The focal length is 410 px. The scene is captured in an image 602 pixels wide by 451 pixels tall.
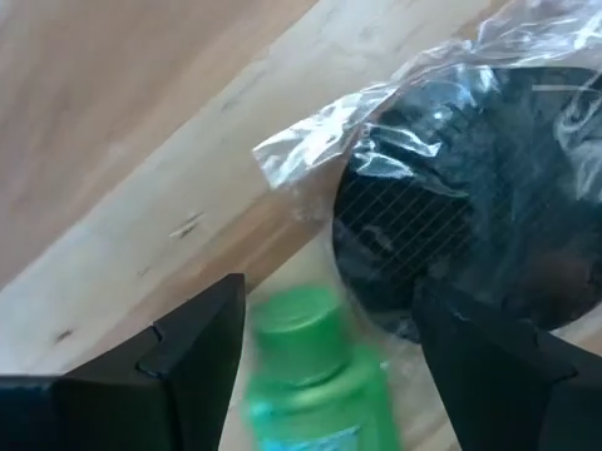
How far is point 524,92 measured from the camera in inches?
4.05

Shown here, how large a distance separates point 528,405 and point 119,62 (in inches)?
4.11

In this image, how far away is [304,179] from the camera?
0.105 metres

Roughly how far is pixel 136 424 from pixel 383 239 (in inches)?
2.92

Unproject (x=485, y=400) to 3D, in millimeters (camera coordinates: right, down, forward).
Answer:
(33, 32, 73)

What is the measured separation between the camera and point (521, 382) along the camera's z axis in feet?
0.208

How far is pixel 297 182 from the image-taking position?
105 millimetres

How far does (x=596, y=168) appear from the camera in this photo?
11.0 centimetres

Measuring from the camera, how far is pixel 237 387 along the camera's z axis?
0.117 metres

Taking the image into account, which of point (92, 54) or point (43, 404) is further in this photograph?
point (92, 54)

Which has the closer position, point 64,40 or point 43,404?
point 43,404

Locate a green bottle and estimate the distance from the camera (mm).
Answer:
[320,375], 100 mm

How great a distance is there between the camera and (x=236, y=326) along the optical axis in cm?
9.4

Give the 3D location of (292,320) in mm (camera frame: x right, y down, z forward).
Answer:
(-2, 23, 99)

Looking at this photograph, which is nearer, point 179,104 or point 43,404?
point 43,404

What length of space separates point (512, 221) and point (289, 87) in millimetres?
68

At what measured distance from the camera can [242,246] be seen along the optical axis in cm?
10.7
